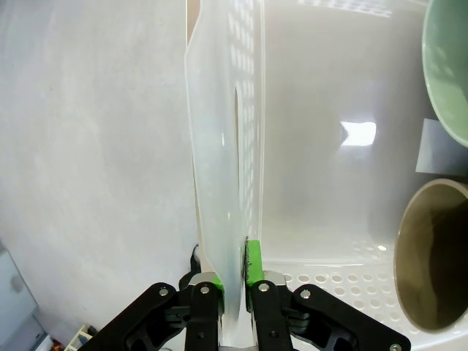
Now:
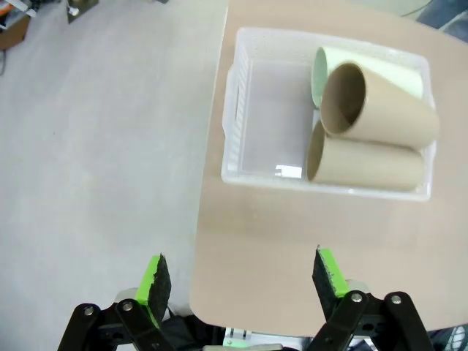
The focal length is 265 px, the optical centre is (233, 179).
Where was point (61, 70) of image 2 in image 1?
[41, 20]
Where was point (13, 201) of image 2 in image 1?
[28, 167]
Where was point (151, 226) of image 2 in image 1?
[173, 170]
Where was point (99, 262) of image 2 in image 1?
[126, 214]
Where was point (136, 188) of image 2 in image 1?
[149, 131]
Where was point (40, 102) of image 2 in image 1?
[28, 60]
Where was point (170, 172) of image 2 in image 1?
[185, 107]
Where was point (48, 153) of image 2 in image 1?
[49, 111]
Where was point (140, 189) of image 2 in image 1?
[153, 132]
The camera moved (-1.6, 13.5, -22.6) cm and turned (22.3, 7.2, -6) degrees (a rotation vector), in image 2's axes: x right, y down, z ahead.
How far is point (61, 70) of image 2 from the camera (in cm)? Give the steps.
Same point in image 1: (41, 20)
Lens distortion: too large to triangulate
Estimated depth ≈ 145.4 cm
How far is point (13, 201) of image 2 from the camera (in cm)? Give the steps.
Same point in image 1: (28, 167)
Lens distortion: too large to triangulate
Estimated depth ≈ 150.5 cm
